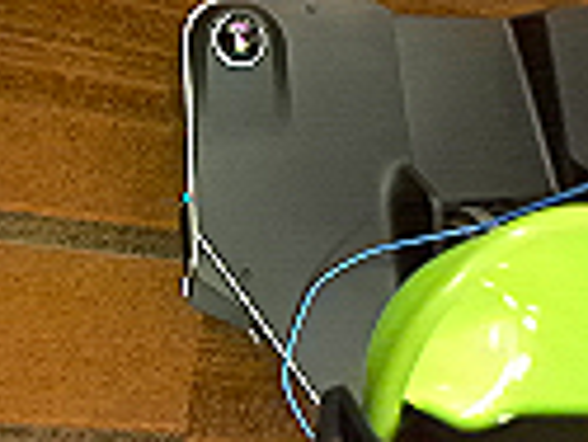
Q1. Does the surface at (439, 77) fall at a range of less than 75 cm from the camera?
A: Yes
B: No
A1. A

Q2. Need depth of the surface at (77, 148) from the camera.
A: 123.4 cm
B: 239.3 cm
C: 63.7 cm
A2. C

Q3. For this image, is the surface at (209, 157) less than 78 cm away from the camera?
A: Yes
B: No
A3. A

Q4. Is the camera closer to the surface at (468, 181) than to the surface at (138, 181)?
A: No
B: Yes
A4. B

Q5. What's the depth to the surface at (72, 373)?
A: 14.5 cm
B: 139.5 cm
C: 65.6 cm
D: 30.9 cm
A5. C

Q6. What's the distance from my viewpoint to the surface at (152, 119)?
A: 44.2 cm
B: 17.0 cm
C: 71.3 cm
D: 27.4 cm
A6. C

